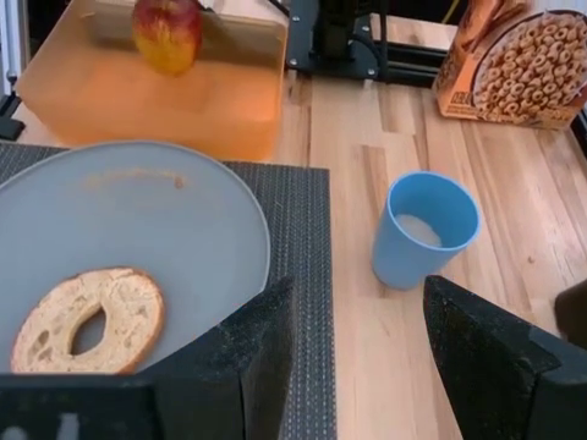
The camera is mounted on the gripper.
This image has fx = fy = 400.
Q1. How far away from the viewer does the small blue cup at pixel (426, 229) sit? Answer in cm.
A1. About 37.2 cm

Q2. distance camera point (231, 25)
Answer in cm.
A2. About 50.8 cm

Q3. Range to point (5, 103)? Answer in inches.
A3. About 18.7 in

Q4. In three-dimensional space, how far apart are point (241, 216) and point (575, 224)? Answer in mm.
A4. About 397 mm

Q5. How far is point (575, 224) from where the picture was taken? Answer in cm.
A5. About 45.0 cm

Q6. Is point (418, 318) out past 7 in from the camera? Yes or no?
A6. Yes

